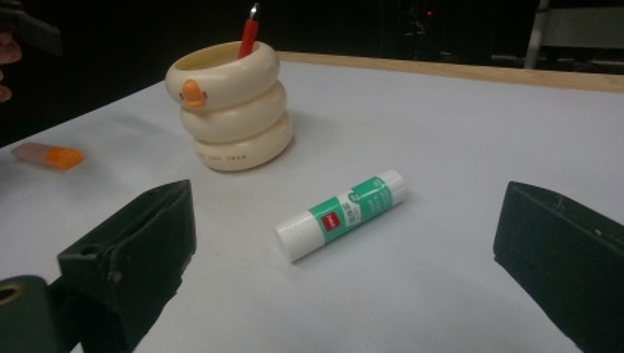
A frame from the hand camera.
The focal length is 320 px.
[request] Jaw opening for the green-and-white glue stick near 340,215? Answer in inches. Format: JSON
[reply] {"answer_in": 0.9}
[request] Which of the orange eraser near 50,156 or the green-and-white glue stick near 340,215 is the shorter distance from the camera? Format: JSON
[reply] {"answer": "green-and-white glue stick"}
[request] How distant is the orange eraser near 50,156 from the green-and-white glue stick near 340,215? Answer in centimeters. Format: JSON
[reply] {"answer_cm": 37.4}
